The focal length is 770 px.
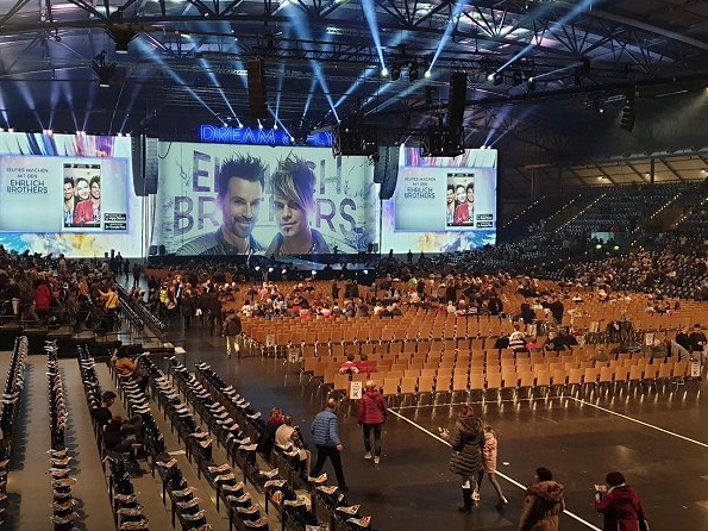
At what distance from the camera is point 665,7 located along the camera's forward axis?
84.0 ft

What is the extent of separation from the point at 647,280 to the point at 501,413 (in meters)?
21.0

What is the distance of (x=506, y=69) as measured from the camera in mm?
25912

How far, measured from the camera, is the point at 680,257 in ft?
111

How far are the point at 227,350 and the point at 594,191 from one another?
35580 mm

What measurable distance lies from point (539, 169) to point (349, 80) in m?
20.3

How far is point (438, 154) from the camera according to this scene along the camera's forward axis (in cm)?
2438

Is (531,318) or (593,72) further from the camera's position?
(593,72)

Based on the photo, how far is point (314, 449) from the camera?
11.3 m

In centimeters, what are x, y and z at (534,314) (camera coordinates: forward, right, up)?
(2265, 532, -145)

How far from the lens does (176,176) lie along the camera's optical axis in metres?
37.3

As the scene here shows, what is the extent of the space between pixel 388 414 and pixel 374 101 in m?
29.2

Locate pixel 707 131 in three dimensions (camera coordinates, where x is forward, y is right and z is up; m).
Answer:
(37.83, 17.45, 6.61)

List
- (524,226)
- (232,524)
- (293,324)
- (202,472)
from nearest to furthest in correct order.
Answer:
(232,524), (202,472), (293,324), (524,226)

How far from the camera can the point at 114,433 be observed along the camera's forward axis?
29.8 feet

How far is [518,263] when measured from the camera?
40.4m

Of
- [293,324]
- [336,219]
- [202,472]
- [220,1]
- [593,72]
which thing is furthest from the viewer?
[336,219]

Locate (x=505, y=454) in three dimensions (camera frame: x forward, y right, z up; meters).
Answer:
(11.11, 2.18, -2.71)

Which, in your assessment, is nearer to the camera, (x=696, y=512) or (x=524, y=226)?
(x=696, y=512)

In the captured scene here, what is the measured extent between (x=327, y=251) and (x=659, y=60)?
59.9 ft

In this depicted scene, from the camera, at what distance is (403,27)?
23.8 m

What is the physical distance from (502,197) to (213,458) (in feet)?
144
